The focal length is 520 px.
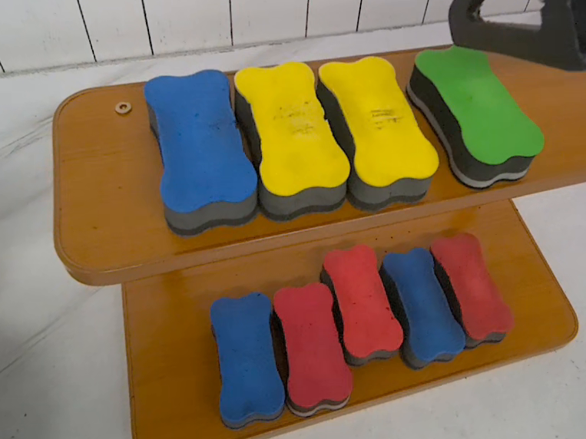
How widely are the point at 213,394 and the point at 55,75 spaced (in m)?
0.302

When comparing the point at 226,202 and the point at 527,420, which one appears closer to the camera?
the point at 226,202

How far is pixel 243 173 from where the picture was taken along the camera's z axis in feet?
0.674

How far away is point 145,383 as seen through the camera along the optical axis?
12.31 inches

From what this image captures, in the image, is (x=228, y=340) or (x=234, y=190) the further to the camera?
(x=228, y=340)

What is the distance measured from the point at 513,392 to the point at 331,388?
0.408 ft

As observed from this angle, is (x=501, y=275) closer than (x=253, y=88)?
No

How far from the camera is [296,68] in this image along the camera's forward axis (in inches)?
9.35

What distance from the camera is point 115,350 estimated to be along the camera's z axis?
0.330 meters

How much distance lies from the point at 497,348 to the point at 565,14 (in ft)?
0.807

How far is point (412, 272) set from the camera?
33.4 cm

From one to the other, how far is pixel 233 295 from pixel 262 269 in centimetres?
2.7

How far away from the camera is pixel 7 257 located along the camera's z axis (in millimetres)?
359

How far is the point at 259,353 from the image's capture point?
303 millimetres

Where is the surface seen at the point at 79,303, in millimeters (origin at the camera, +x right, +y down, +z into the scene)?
(-136, 51, 345)

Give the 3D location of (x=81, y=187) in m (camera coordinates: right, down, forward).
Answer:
(-0.088, -0.013, 0.221)

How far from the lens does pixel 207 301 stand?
13.41 inches

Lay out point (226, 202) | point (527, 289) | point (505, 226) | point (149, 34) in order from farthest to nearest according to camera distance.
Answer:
point (149, 34) > point (505, 226) > point (527, 289) > point (226, 202)

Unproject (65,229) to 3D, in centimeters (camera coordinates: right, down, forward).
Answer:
(-8.9, 0.3, 21.1)

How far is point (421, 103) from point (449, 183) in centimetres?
4.0

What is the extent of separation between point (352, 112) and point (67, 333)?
22.7 centimetres

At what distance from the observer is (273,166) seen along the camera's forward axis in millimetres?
209

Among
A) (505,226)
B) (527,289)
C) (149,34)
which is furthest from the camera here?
(149,34)
